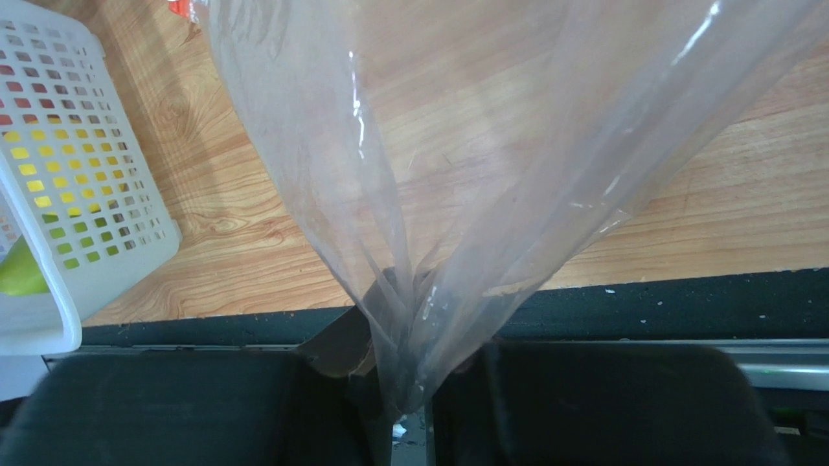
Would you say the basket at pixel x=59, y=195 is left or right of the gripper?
Left.

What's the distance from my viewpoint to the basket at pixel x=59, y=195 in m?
0.265 metres.

